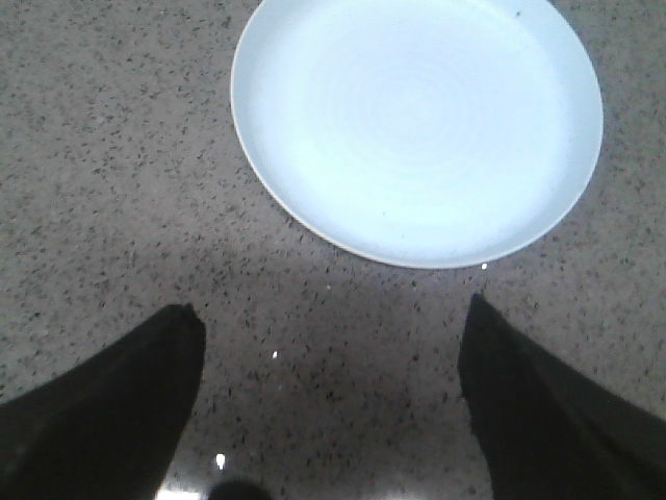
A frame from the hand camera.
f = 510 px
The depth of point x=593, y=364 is 23 centimeters.
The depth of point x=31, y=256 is 24 centimeters.
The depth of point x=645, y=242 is 25 centimeters.
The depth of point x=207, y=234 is 24 centimeters.
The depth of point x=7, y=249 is 24 centimeters.
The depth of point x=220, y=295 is 23 centimeters.
